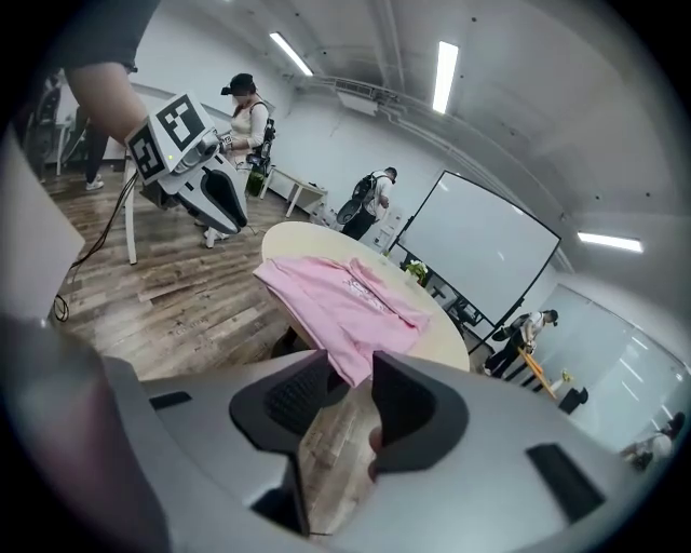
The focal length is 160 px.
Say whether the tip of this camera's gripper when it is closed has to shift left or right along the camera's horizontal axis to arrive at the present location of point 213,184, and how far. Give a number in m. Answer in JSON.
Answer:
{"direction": "left", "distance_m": 0.193}

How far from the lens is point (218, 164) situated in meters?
0.163

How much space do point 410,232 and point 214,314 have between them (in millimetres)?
1755

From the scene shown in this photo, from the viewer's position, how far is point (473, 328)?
10.668ft

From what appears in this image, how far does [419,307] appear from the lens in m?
0.710

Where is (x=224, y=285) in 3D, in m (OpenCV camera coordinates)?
(-0.975, 0.099, 1.059)

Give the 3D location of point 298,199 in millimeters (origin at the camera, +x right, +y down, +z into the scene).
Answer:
(-1363, -1894, 3878)

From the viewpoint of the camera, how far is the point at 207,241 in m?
1.199

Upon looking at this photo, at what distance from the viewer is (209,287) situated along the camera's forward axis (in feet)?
3.163

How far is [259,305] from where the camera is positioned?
1.128 m

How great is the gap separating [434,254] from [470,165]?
242.5 centimetres

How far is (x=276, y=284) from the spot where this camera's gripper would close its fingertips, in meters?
0.252

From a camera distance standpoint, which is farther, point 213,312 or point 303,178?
point 303,178

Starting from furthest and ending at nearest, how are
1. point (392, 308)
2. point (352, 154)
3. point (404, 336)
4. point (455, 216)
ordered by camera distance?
point (352, 154) → point (455, 216) → point (392, 308) → point (404, 336)

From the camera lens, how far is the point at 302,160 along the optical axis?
3625 mm

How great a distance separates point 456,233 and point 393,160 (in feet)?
8.969

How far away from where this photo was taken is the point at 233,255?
1.370m

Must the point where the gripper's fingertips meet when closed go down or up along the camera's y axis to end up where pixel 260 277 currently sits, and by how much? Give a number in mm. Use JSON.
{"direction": "up", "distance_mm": 44}

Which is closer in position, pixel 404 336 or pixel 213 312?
pixel 404 336

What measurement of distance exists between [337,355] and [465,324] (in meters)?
4.156

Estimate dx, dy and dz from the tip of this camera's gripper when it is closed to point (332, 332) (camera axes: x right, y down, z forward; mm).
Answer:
(-28, 53, 173)

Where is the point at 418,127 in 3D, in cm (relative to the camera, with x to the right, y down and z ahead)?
(123.3, -267.5, 228.7)

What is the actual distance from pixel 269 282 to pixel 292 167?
4659 millimetres

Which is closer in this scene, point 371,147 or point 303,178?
point 371,147

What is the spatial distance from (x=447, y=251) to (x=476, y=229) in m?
0.311

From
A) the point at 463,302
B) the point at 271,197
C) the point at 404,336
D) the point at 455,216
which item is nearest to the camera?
the point at 404,336

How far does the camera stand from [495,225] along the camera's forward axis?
1.037 m
